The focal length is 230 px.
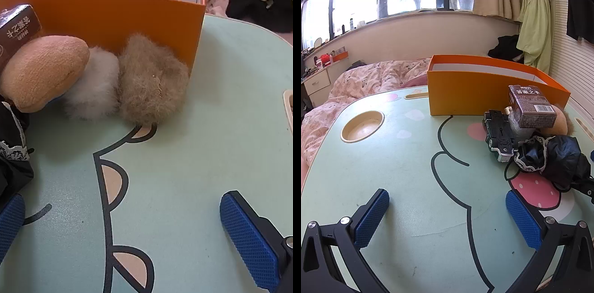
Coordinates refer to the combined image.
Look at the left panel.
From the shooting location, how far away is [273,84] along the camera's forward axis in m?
0.198

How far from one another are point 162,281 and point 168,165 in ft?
0.228

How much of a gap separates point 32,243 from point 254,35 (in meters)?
0.316

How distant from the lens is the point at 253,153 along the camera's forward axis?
0.500 feet

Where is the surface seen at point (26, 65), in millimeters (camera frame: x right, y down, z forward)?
(-66, -45, 110)

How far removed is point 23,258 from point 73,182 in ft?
0.178

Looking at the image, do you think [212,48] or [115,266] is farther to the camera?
[212,48]

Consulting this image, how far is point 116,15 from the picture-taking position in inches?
5.69

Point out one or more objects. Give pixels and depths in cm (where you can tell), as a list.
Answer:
- open orange box (115, 19): 14.8 cm
- brown card box (0, 45)
- tan plush toy (45, 72): 11.3 cm
- mint-green lap table (217, 135): 15.8 cm

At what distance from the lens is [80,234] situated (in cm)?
11.4

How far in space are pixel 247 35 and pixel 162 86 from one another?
0.187m

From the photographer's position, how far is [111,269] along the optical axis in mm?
106

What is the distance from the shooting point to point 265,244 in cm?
7.6

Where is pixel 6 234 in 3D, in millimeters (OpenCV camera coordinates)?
(-64, 44, 89)

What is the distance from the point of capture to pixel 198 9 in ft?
0.413

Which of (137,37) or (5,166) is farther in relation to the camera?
(137,37)

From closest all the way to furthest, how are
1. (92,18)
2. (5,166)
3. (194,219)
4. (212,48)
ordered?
(5,166) < (194,219) < (92,18) < (212,48)

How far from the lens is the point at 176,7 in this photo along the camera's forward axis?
0.129 meters
